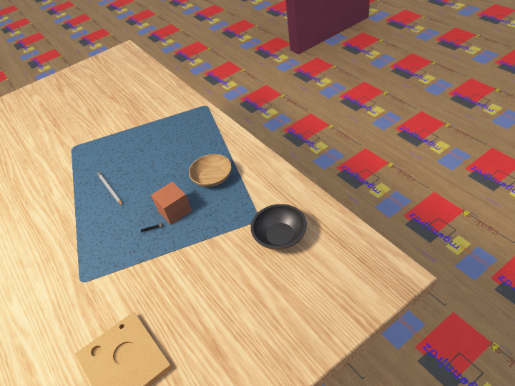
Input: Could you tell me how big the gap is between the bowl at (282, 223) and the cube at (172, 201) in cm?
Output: 12.8 cm
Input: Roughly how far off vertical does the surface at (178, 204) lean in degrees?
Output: 1 degree
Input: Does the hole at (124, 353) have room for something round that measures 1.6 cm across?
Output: Yes
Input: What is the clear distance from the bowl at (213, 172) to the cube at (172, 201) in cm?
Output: 3.6 cm
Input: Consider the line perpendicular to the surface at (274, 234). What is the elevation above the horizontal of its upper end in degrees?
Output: 90 degrees
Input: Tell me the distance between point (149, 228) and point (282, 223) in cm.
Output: 23.7 cm
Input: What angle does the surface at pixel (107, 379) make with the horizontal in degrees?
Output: 0 degrees
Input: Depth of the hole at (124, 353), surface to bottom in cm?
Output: 0.4 cm
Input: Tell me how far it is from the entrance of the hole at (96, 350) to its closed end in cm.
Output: 0.7 cm
